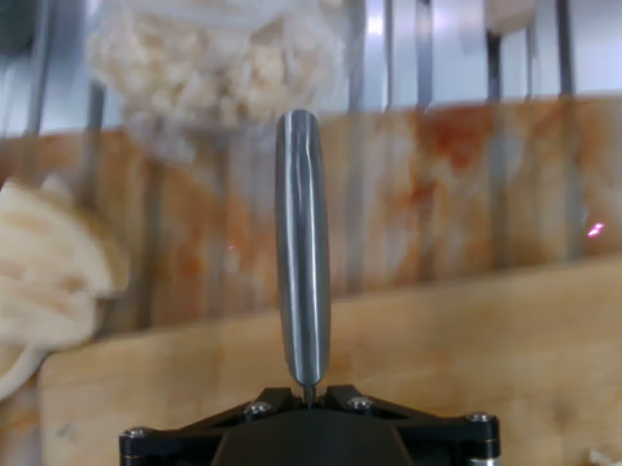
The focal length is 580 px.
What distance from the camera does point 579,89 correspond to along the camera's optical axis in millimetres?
337

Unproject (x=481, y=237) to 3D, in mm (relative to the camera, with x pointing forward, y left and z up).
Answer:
(327, -95, -3)

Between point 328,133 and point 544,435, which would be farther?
point 328,133

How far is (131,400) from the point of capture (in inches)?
12.25

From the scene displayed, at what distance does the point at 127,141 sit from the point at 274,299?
0.134 metres

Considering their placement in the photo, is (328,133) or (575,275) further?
(328,133)

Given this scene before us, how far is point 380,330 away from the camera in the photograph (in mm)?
305

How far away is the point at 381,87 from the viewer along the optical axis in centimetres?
35.1

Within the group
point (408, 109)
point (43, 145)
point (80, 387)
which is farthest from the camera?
point (43, 145)

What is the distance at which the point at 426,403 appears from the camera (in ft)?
0.972

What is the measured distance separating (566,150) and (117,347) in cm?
27.2

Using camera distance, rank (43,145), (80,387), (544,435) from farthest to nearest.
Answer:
(43,145) > (80,387) > (544,435)

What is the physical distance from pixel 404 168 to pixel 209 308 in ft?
0.455

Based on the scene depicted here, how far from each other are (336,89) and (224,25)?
0.076 metres

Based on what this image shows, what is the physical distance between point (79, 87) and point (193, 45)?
10.1 centimetres

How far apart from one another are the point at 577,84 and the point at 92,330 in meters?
0.305

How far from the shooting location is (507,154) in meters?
0.334

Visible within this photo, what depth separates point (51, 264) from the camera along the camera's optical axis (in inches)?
12.14

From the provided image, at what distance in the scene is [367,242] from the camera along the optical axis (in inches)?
13.13

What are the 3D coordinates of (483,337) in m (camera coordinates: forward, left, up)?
(0.299, -0.089, -0.053)

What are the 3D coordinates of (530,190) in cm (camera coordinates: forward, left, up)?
(32.9, -12.3, 2.4)

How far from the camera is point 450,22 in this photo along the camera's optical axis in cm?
35.3

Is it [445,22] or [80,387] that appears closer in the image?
[80,387]
